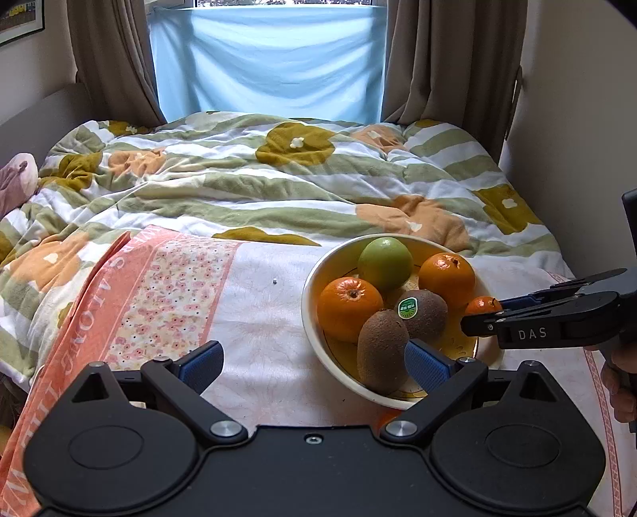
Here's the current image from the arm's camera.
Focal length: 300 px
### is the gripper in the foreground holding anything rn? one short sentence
No, its jaws are open and nothing is between them.

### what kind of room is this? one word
Bedroom

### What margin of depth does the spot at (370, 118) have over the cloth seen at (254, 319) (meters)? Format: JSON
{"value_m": 1.039}

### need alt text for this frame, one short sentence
An open black gripper faces a bowl of fruit on a bed with a floral, striped cover.

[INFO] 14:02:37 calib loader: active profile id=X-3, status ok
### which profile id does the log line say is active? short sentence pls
The active profile id is X-3.

